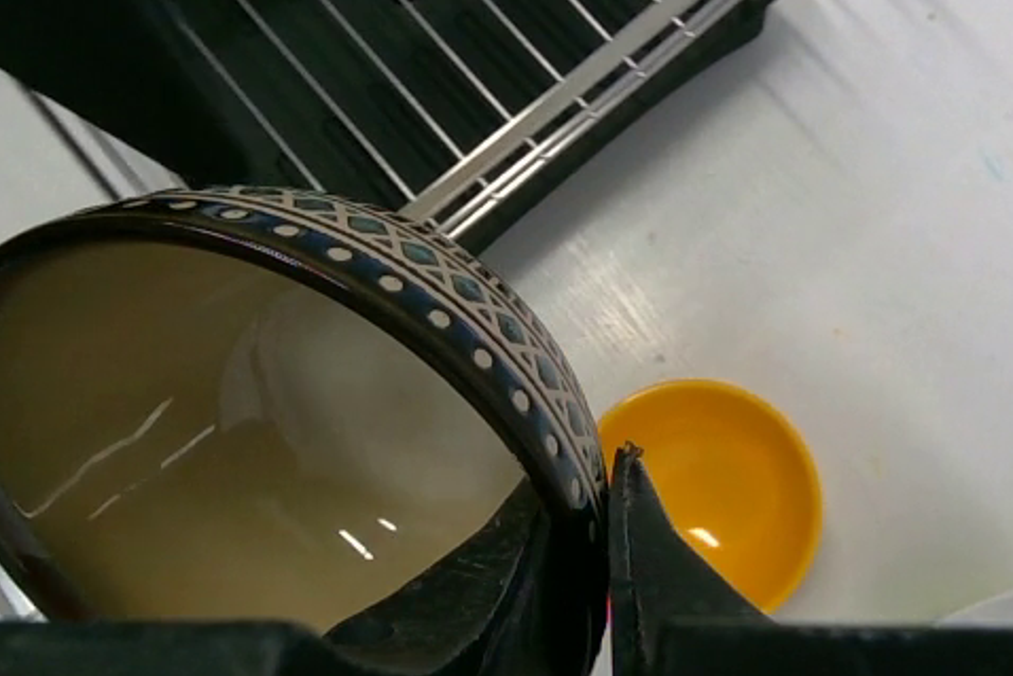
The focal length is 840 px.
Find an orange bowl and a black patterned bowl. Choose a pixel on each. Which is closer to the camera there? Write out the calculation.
Orange bowl: at (725, 460), depth ≈ 39.7 cm
Black patterned bowl: at (174, 376), depth ≈ 15.4 cm
Depths: 15.4 < 39.7
Answer: black patterned bowl
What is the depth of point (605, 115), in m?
0.402
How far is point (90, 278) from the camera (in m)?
0.128
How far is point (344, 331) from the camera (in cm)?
16.2
